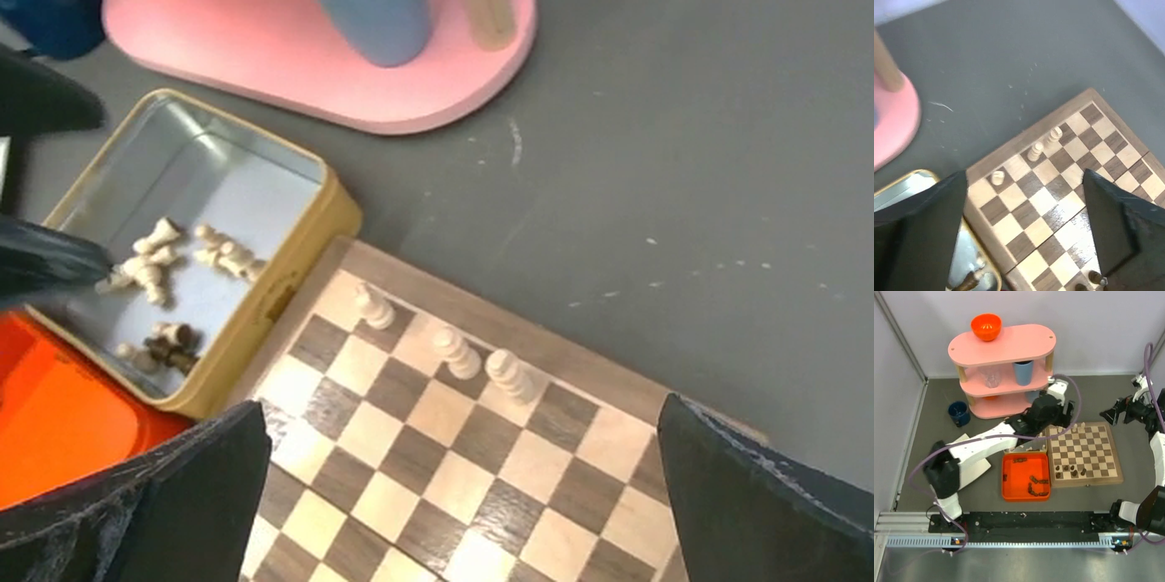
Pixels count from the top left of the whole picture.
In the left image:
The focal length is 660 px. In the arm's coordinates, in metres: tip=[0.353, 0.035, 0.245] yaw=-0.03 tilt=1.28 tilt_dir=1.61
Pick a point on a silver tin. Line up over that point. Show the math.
Silver tin: at (290, 191)
Going straight down, the gripper lands at: (554, 524)
Offset right in the picture ≈ -0.185 m
Offset up in the picture ≈ 0.239 m
Picture right, in the arm's axes = (cos(yaw), sin(yaw)) = (cos(-0.03), sin(-0.03)) = (1.000, -0.030)
Picture up, in the arm's axes = (-sin(yaw), cos(yaw)) = (0.030, 1.000)
Move = offset right × picture right + offset up × picture up = -0.185 × (1.000, -0.030) + 0.239 × (0.030, 1.000) = (-0.178, 0.245) m
Goal = tip + move = (0.353, 0.035) + (-0.178, 0.245) = (0.175, 0.280) m
Distance to move = √((-0.178)² + 0.245²) = 0.303 m
Lined up already (within 0.02 m)? 0.303 ≥ 0.02, so no
